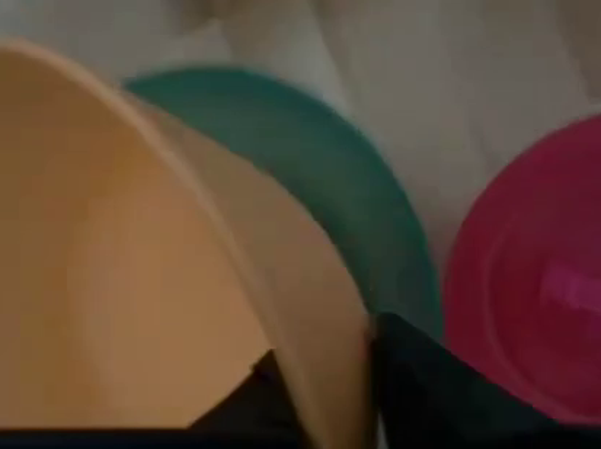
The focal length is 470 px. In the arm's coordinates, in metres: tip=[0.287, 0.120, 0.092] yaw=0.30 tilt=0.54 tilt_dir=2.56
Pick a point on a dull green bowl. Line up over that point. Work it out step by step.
Dull green bowl: at (329, 178)
Spot straight below the gripper: (408, 308)
Offset right in the picture: about -0.031 m
Offset up in the picture: about 0.055 m
Picture right, in the arm's axes = (cos(yaw), sin(yaw)) = (cos(0.30), sin(0.30)) = (0.955, 0.296)
Picture up, in the arm's axes = (-sin(yaw), cos(yaw)) = (-0.296, 0.955)
Move = offset right * picture right + offset up * picture up = -0.031 * (0.955, 0.296) + 0.055 * (-0.296, 0.955) = (-0.046, 0.043) m
Target = tip + move = (0.287, 0.120) + (-0.046, 0.043) = (0.241, 0.163) m
Length of the move = sqrt((-0.046)^2 + 0.043^2) = 0.063 m
Lined up to begin with (within 0.02 m)? 0.063 >= 0.02, so no
